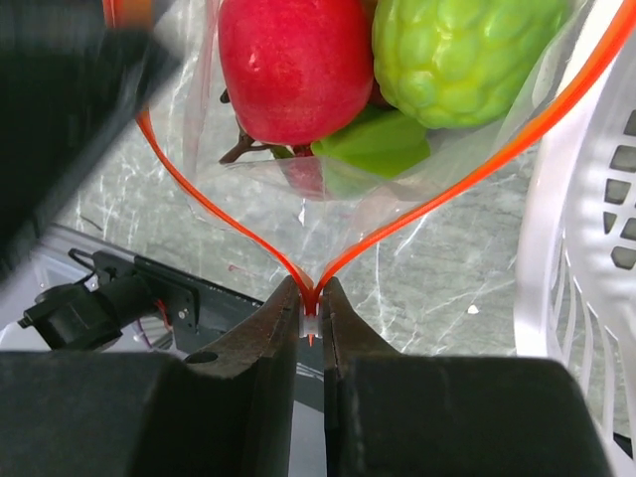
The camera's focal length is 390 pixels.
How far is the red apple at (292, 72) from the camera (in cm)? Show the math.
Real size ~ 6.7 cm
Edges: (223, 72), (372, 72)
Size in the image = 372 - 223 = 149 px
Depth = focal length * real size / size in the image = 390 * 6.7 / 149 = 17.5 cm
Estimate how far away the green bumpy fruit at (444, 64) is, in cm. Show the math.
Real size ~ 6.4 cm
Edges: (375, 64), (535, 64)
Size in the image = 535 - 375 = 160 px
Depth = focal length * real size / size in the image = 390 * 6.4 / 160 = 15.6 cm
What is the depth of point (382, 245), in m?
0.357
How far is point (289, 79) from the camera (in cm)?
16.4
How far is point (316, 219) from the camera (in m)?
0.380
